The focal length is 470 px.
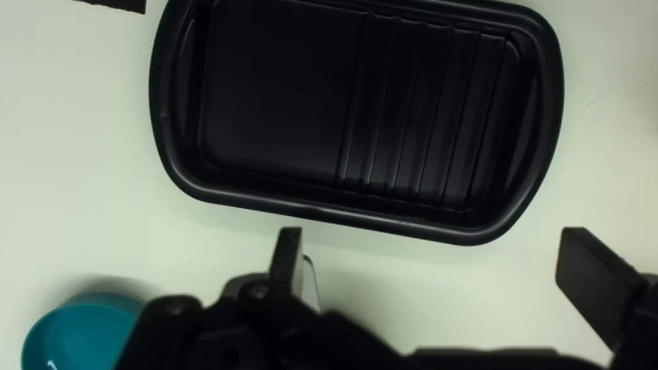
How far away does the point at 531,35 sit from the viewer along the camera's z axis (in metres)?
0.278

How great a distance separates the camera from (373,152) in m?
0.326

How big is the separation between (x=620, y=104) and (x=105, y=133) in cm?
35.4

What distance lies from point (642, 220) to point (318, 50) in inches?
10.04

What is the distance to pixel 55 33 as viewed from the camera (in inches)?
12.74

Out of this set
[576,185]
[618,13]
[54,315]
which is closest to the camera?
[618,13]

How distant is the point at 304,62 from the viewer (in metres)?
0.314

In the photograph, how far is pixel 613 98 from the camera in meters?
0.312

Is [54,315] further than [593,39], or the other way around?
[54,315]

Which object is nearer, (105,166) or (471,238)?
(471,238)

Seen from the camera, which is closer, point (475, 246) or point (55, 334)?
point (475, 246)

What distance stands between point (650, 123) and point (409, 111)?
0.529ft

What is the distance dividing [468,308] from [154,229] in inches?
9.51

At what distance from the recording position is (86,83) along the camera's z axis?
331mm

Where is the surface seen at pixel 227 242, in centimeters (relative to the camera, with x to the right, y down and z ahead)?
(-7.5, 4.2, 35.3)

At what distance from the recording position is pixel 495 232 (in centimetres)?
30.4

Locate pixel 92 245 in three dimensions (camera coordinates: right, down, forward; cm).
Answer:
(-17.7, 4.5, 36.0)

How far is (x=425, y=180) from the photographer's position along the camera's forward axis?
0.329 m

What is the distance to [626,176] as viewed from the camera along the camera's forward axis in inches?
12.73

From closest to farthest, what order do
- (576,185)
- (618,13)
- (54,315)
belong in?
1. (618,13)
2. (576,185)
3. (54,315)

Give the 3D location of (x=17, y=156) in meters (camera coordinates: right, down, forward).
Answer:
(-0.224, -0.020, 0.346)

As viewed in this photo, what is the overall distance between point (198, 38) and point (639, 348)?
287 mm

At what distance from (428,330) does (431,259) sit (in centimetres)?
5.8
